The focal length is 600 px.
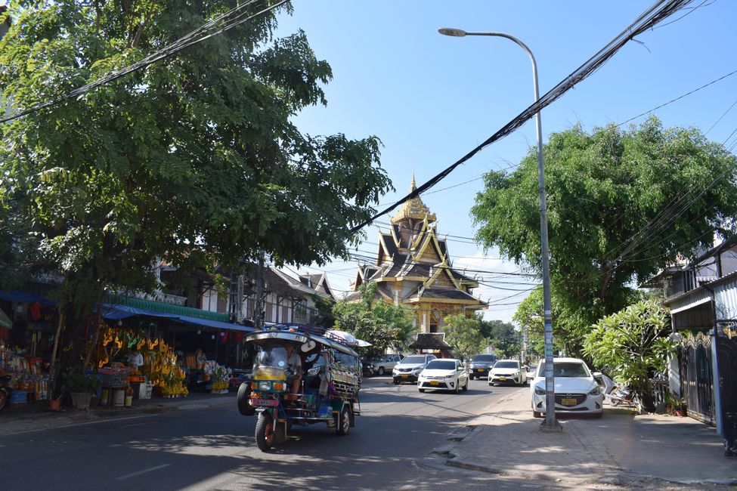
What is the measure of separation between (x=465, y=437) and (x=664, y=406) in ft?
24.3

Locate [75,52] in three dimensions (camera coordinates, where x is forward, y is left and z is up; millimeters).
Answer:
(11914, 5787, 3821)

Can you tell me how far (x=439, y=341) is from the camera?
2232 inches

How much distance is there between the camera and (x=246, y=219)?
12805 mm

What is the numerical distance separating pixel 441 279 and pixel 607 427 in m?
50.6

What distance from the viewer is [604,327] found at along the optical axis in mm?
18469

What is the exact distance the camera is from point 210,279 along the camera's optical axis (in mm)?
31250

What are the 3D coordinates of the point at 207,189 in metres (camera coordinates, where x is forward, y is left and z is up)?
(12.55, 3.35, 1.17)

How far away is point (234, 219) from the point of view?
12234 mm

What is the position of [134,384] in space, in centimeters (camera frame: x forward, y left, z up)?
(2073, 804, -480)

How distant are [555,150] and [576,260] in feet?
14.3

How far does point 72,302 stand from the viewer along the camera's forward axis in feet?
55.4

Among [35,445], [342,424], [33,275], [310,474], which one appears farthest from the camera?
[33,275]

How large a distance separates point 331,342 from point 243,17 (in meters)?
7.86

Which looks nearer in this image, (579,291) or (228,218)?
(228,218)

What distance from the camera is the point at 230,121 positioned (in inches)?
502

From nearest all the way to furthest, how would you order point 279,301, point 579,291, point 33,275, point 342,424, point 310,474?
point 310,474 < point 342,424 < point 33,275 < point 579,291 < point 279,301

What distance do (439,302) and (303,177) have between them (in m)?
50.5

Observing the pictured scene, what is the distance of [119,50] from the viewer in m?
12.7

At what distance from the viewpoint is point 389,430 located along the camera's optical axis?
14312mm

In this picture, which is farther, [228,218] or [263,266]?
[263,266]

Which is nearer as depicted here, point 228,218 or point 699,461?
point 699,461

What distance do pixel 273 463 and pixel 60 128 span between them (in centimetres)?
749
